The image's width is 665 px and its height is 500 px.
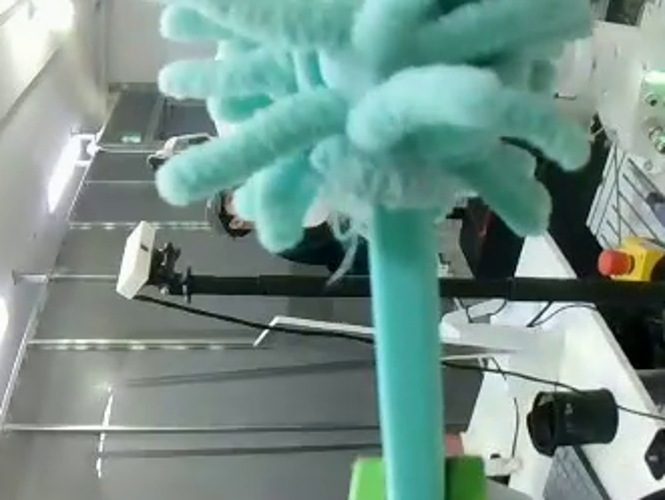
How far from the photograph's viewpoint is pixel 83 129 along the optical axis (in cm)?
538.2

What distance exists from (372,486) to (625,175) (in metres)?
1.09

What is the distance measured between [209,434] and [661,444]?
2.80 m

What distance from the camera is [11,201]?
374.1 cm

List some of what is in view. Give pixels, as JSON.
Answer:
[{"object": "fluffy teal chenille duster", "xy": [378, 19]}]

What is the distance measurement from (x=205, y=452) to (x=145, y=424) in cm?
33.2

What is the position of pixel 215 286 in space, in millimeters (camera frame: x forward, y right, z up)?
(598, -97, -29)

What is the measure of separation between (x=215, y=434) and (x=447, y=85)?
3425 millimetres

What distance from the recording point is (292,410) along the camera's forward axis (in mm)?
3577

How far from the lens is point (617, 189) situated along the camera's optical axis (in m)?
1.13

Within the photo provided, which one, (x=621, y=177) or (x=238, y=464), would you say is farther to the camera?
(x=238, y=464)

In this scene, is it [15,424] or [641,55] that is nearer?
[641,55]

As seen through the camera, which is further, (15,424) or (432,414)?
(15,424)

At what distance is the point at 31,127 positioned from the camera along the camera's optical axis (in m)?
4.07

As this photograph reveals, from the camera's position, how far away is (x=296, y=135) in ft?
0.34

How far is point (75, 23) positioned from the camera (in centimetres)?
494.1

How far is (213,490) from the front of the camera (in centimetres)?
307.7

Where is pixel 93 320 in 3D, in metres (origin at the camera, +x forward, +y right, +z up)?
(3.832, -1.320, -0.363)
